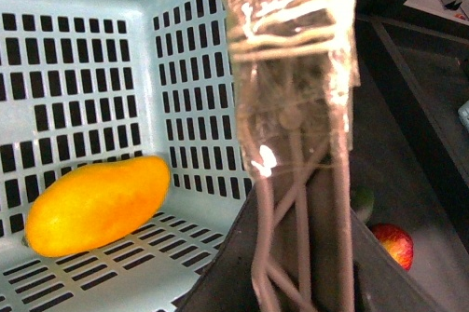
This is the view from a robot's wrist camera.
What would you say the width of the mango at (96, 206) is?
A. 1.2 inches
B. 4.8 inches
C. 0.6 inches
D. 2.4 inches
D.
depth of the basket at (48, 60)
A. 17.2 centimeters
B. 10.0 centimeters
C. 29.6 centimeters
C.
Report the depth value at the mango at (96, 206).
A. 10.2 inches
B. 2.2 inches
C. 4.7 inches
A.
